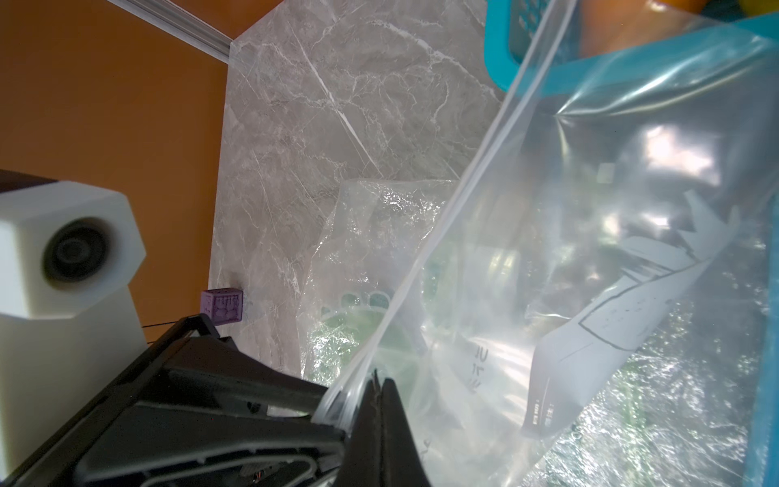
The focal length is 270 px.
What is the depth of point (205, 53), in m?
0.640
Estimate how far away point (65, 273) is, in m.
0.081
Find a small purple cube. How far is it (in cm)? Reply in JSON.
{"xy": [222, 305], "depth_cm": 50.5}
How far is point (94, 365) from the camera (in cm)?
10.5
